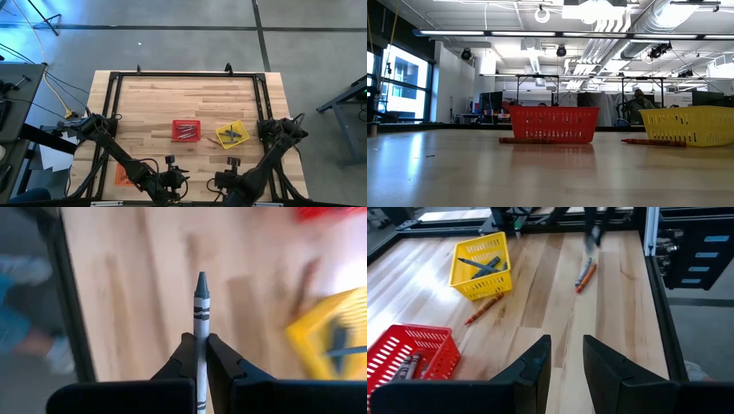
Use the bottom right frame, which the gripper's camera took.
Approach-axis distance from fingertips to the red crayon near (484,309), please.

23.6 cm

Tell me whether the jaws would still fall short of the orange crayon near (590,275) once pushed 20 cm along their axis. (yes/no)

yes

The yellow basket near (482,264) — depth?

40.3 cm

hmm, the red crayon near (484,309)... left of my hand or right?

left

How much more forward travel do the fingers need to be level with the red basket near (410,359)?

15.5 cm

